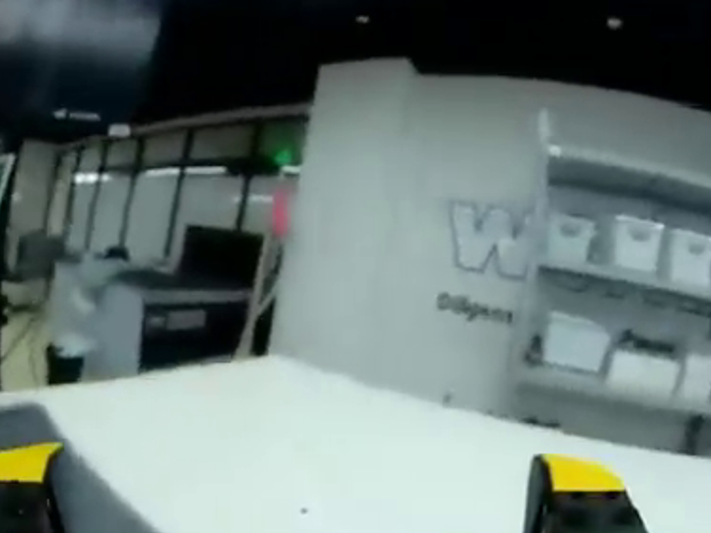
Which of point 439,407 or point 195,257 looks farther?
point 195,257

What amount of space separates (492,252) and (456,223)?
311 millimetres

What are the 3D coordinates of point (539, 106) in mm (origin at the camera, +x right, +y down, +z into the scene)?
(1365, -1126, 2512)

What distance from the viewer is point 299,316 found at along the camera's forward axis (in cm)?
285.5

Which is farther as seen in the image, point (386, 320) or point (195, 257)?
point (195, 257)

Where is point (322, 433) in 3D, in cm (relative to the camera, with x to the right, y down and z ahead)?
(-4.7, 27.2, 61.2)

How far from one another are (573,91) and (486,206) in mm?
1137

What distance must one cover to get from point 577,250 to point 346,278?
5.050ft

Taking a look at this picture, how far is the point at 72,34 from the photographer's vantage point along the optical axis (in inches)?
17.30

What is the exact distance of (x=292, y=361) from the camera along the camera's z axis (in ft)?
3.35

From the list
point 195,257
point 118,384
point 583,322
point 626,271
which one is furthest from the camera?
point 195,257

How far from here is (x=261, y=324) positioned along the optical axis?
289.1 cm

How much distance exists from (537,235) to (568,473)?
206.2 centimetres

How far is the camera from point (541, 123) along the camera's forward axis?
6.317 ft

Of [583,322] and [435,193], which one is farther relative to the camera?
[435,193]

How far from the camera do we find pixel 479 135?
2.66 metres

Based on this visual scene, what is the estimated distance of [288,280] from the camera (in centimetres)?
288.1

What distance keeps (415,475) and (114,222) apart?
5.11 metres

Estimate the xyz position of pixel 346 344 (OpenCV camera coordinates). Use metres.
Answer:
(-0.052, 0.545, 2.760)

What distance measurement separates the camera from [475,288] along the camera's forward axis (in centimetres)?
259.4

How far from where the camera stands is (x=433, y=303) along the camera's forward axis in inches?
105.21

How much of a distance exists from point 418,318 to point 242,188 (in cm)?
230.1

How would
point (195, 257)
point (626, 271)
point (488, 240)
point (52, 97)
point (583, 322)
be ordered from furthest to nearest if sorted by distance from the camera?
point (195, 257) → point (488, 240) → point (583, 322) → point (626, 271) → point (52, 97)
